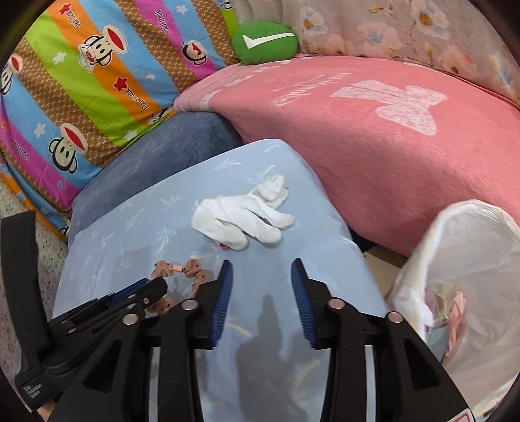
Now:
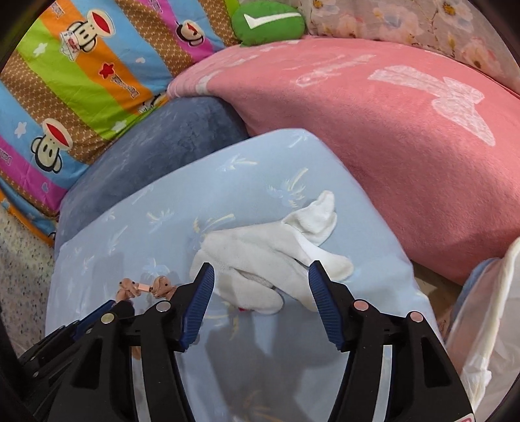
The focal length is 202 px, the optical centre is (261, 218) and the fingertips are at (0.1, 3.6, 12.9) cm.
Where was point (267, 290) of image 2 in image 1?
[238, 233]
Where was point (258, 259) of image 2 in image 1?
[233, 213]
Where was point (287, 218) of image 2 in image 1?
[253, 191]
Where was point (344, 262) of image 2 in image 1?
[288, 217]
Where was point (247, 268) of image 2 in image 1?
[226, 219]
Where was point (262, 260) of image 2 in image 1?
[235, 214]
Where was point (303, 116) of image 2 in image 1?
[281, 129]
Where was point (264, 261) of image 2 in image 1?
[236, 215]
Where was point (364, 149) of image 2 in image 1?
[325, 152]
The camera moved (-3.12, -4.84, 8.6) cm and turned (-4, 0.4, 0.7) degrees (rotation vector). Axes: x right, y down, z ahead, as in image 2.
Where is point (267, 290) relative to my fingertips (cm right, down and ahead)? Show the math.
Match in image 1: (238, 233)
Lens distortion: small
With the camera's turn undone = (238, 233) rotated by (4, -0.4, -0.7) degrees = (237, 219)
Shift in y = 219 − 290 = -71 px
Pixels from centre = 219 − 218 = 1 px
Depth = (focal length × move down − pixels from centre × move ahead) / shift = (202 × (-4.84) − 1 × 8.6) / (-71) = (-977.68 − 8.6) / (-71) = -986.28 / (-71) = 13.9 cm
Right of the camera ≈ 0.4 cm
Down from the camera ≈ 5.2 cm
From the fingertips = (right, down, depth) − fingertips = (0.4, 5.2, 13.9) − (0.1, 3.6, 12.9) = (0.3, 1.6, 1.0) cm
Would closing now pinch that exact spot? maybe
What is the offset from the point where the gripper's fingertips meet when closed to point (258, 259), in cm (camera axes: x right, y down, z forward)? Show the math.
Match in image 1: (233, 213)
Lens distortion: small
With the camera's turn undone = (233, 213) rotated by (4, -0.4, -0.7) degrees = (231, 199)
Shift in y = 199 − 259 = -60 px
Pixels from centre = 199 − 218 = -19 px
Depth = (focal length × move down − pixels from centre × move ahead) / shift = (202 × (-4.84) − (-19) × 8.6) / (-60) = (-977.68 − (-163.4)) / (-60) = -814.28 / (-60) = 13.6 cm
Right of the camera = (x − centre x) × depth / focal length = (258 − 261) × 13.6 / 202 = -0.2 cm
Down from the camera = (y − centre y) × depth / focal length = (259 − 218) × 13.6 / 202 = 2.8 cm
From the fingertips = (right, down, depth) − fingertips = (-0.2, 2.8, 13.6) − (0.1, 3.6, 12.9) = (-0.3, -0.8, 0.7) cm
Would closing now pinch that exact spot? maybe
